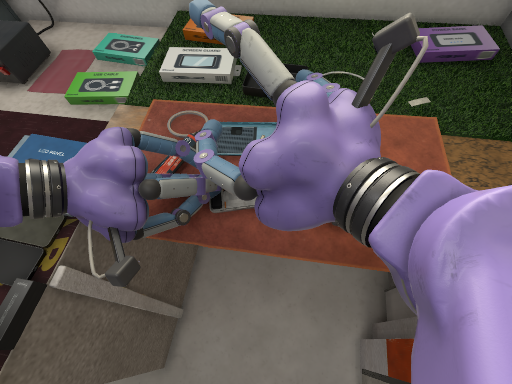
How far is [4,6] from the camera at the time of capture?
0.774 meters

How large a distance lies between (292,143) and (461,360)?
134mm

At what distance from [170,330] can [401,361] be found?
74.2 cm

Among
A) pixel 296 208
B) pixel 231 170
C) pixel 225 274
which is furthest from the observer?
pixel 225 274

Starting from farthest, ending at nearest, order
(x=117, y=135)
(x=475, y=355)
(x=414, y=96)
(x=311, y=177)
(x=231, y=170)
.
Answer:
(x=414, y=96) > (x=117, y=135) > (x=231, y=170) > (x=311, y=177) > (x=475, y=355)

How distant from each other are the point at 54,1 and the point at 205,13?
84.5 cm

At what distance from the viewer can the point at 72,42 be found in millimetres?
747

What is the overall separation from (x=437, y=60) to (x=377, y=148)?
0.528 metres

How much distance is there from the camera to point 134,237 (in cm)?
32.2

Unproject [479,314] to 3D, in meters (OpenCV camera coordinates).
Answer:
(0.085, 0.047, 0.101)

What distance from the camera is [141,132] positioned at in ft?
1.051

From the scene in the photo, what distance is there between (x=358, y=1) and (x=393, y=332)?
0.916 m

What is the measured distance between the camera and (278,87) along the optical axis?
0.649 ft

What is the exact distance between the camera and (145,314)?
0.758m

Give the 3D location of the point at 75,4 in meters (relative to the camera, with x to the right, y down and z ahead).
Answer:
(-0.512, -0.532, 0.752)

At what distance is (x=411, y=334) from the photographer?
0.705 m

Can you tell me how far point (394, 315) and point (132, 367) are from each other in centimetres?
85.6

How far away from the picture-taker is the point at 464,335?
10.2 centimetres

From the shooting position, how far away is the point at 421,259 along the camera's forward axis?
0.127m

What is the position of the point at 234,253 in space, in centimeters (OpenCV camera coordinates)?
(-9.3, 26.5, 114.4)

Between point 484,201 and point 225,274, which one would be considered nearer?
point 484,201

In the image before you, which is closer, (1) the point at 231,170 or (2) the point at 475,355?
(2) the point at 475,355

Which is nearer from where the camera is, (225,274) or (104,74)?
(104,74)
